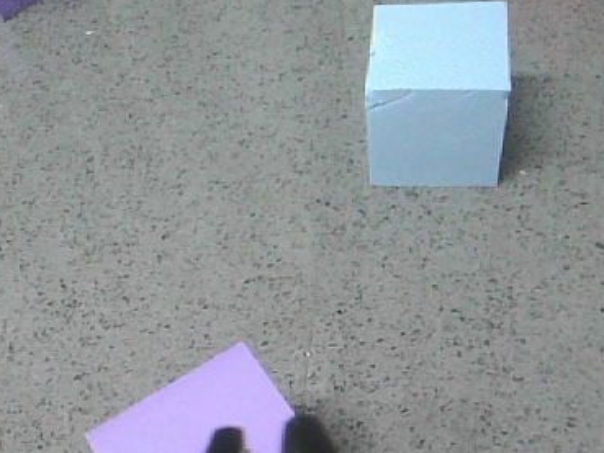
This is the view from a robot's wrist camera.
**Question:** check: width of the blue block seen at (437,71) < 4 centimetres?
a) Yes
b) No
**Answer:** b)

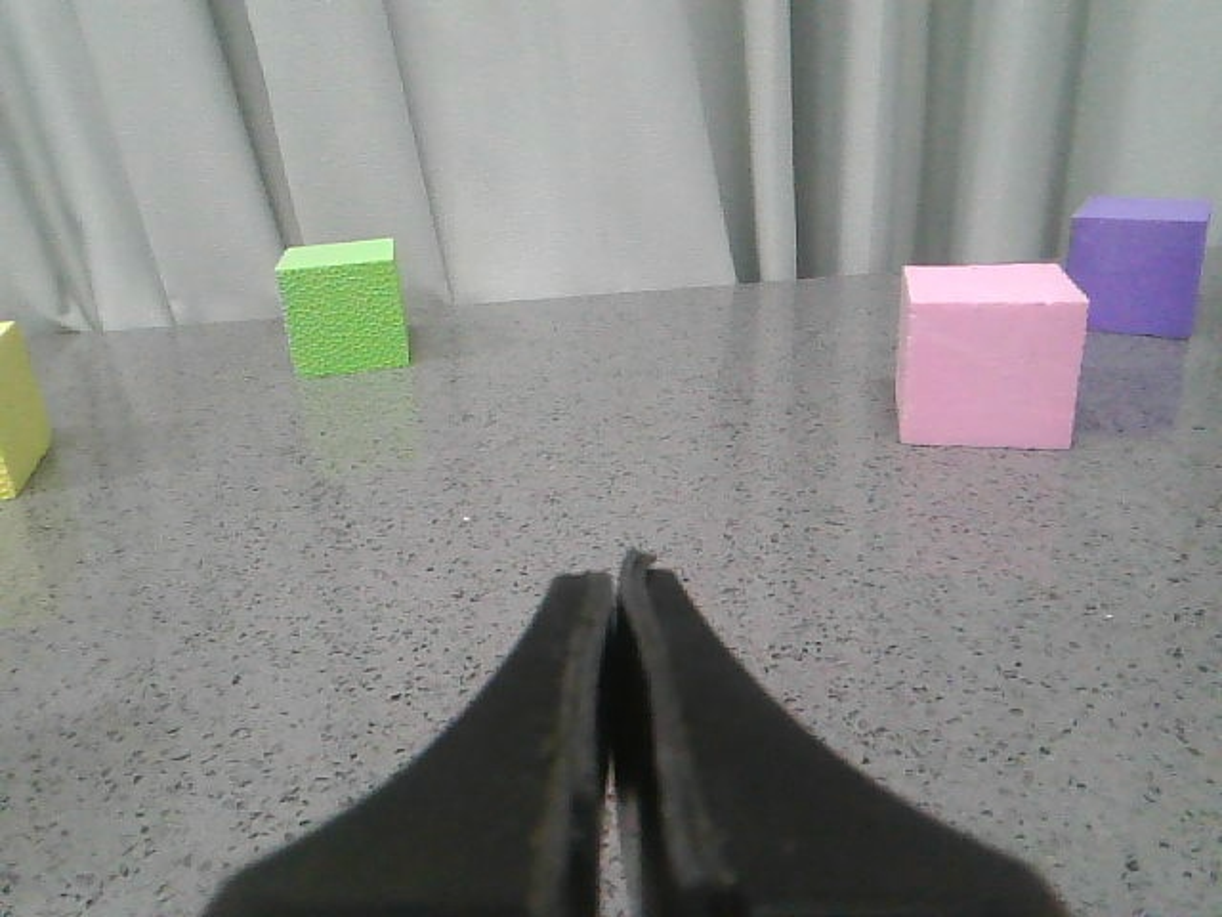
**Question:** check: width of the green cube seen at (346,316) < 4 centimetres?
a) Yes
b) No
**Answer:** b)

